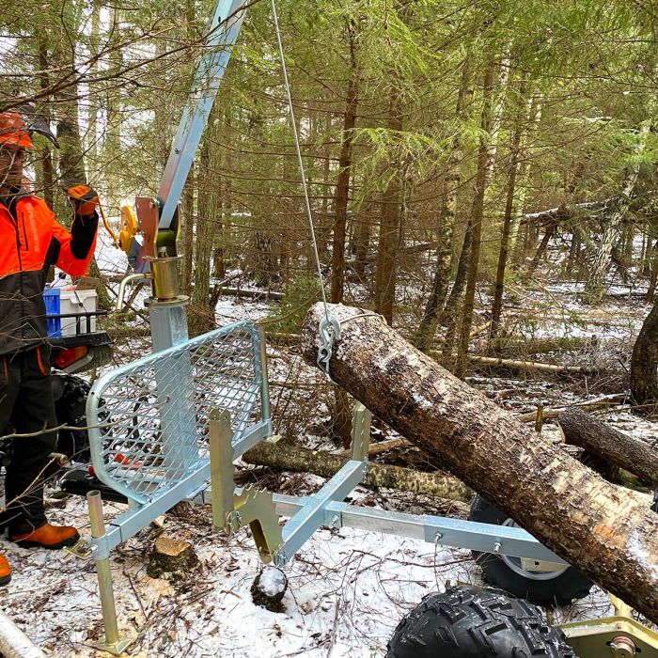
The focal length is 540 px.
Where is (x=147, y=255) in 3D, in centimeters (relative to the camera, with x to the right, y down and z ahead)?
(-94, -38, 278)

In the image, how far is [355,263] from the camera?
17.3 ft

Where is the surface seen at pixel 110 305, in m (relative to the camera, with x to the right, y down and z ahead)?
(-3.17, -0.35, 7.83)

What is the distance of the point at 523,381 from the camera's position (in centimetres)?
709

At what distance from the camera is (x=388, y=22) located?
12.3ft

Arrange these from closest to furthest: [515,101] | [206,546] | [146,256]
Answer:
[146,256] < [206,546] < [515,101]

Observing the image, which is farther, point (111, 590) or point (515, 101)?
point (515, 101)

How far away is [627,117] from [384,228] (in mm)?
6351

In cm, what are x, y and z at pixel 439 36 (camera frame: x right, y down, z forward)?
(107, -285, 525)

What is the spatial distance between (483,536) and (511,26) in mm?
4490

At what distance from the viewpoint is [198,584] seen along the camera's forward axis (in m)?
3.12

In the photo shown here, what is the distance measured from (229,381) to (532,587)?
200 centimetres

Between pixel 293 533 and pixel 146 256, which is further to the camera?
pixel 146 256

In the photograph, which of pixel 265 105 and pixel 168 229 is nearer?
pixel 168 229

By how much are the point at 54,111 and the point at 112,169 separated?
2.81 meters

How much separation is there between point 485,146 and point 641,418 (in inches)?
136

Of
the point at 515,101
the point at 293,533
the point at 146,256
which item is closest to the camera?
the point at 293,533

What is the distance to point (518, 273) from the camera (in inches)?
315

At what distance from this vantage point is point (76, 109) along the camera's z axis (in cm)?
286

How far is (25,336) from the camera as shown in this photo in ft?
10.2

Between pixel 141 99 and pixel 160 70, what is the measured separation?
0.75m

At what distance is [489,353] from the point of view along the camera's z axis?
284 inches

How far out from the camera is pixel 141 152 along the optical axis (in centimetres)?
539
